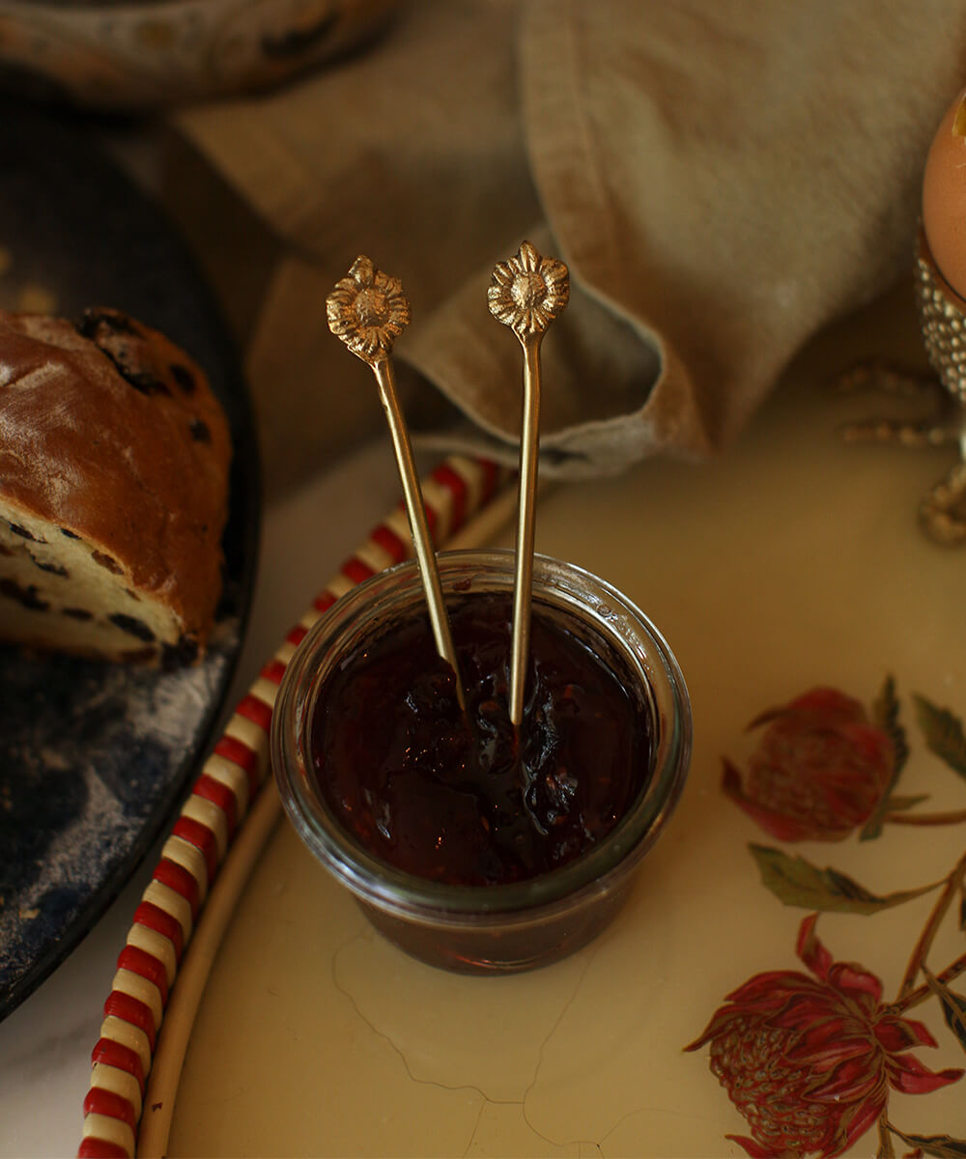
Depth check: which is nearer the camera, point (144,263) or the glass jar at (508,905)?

glass jar at (508,905)

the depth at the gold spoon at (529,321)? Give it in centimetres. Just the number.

32.7

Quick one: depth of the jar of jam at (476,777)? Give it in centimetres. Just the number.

34.3

